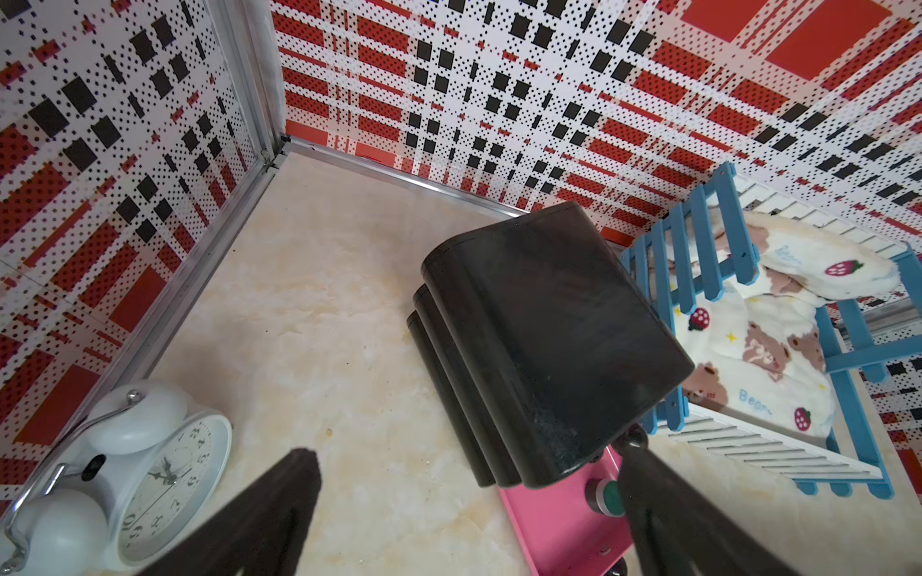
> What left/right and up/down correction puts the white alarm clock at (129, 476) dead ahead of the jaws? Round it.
22 cm left / 11 cm down
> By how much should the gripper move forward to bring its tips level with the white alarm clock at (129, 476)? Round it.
7 cm
